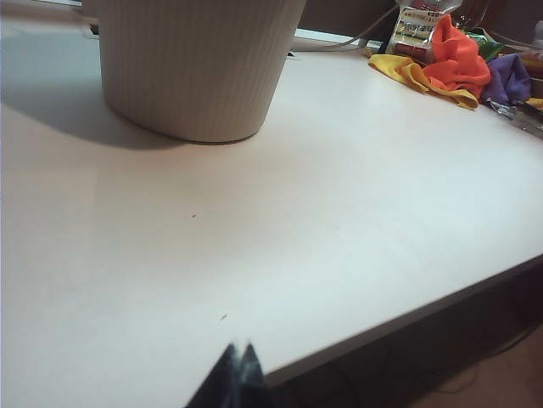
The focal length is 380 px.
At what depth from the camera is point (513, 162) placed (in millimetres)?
636

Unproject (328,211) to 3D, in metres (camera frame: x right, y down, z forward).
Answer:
(0.050, 0.006, 0.381)

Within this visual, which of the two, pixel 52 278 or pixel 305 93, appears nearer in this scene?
pixel 52 278

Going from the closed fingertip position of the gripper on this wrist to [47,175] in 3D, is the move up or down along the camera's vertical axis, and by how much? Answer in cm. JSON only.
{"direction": "up", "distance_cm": 6.2}

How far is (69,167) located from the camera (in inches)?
12.86

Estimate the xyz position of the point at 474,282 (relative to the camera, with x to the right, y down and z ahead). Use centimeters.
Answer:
(17.9, 7.1, 35.4)

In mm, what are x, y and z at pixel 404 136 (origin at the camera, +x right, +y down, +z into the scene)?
(195, -106, 599)

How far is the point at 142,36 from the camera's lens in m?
0.346

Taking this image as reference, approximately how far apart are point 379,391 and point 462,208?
823 millimetres

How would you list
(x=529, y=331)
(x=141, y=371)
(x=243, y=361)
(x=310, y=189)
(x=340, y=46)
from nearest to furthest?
(x=141, y=371)
(x=243, y=361)
(x=310, y=189)
(x=340, y=46)
(x=529, y=331)

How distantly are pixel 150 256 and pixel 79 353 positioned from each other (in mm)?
81

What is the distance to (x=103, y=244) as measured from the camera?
0.272m

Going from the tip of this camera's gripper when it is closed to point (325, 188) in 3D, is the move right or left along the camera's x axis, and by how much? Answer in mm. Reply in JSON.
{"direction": "right", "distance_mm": 59}

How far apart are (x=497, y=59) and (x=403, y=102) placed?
338 mm

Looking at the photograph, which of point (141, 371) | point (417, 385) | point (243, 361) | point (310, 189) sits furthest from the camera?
point (417, 385)

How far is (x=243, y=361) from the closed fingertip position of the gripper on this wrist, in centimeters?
14.7

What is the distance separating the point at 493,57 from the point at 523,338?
104.4 centimetres

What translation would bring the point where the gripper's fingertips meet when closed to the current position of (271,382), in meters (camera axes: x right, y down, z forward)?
(0.005, 0.070, 0.141)

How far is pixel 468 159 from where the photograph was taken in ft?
1.944

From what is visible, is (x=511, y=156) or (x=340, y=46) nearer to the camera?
(x=511, y=156)

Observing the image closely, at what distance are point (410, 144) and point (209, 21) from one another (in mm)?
361

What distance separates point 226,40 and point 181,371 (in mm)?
272

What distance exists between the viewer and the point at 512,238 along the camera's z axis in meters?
0.438

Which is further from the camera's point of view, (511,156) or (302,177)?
(511,156)

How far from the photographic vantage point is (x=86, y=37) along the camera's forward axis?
0.560 m

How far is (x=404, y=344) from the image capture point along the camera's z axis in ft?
4.104

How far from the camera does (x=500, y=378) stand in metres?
1.239
